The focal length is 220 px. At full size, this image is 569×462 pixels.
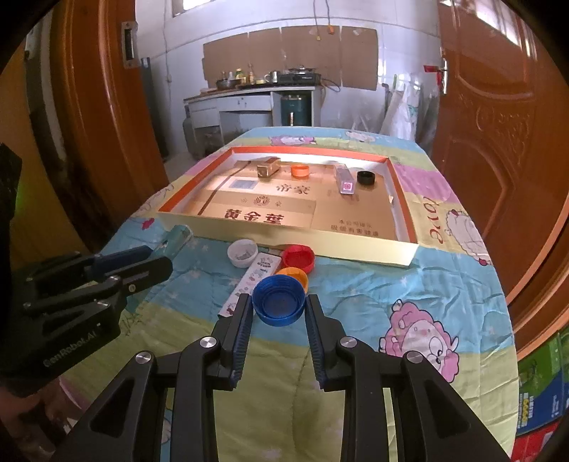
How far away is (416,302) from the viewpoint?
6.55 inches

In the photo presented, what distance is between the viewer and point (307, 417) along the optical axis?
0.111 m

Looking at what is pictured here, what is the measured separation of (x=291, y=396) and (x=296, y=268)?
10.8 centimetres

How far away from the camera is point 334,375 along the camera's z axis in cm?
6.2

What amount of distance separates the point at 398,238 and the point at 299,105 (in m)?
1.706

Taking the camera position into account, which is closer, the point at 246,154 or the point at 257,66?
the point at 246,154

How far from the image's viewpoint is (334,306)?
174 millimetres

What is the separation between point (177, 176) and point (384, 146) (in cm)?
206.8

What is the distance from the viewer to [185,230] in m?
0.163

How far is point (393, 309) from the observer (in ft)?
0.543

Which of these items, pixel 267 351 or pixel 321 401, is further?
pixel 267 351

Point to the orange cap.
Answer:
[297, 275]

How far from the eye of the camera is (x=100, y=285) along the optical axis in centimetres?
8.9

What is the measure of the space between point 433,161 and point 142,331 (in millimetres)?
1210

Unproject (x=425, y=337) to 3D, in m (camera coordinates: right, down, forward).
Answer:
(0.119, 0.078, 0.141)

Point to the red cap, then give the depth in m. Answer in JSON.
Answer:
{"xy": [299, 258], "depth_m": 0.207}

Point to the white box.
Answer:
[251, 284]

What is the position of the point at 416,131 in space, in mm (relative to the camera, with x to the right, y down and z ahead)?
(987, -814, 1217)

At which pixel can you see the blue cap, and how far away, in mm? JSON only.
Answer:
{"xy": [279, 300], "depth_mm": 125}

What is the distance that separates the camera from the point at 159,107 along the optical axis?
2.117 m
